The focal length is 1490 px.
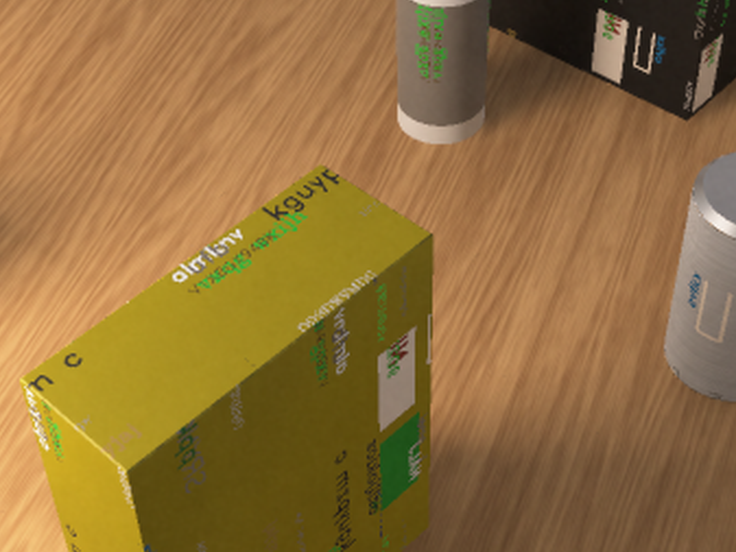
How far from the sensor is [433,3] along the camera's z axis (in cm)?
85.6

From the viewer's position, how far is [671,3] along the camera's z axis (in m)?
0.89

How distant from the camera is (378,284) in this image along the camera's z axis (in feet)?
1.90

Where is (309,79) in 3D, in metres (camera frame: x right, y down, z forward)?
(-0.039, -0.129, 0.980)

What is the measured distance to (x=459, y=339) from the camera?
822 mm

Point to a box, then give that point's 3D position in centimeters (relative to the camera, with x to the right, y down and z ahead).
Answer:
(243, 444), at (-4.7, 6.3, 56.3)

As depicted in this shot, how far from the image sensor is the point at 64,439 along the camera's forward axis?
54.4cm

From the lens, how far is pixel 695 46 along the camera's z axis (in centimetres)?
90.2

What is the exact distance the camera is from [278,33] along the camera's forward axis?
101.5 centimetres

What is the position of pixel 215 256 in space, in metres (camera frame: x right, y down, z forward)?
(-0.060, -0.008, 0.585)

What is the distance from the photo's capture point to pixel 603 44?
3.121 ft
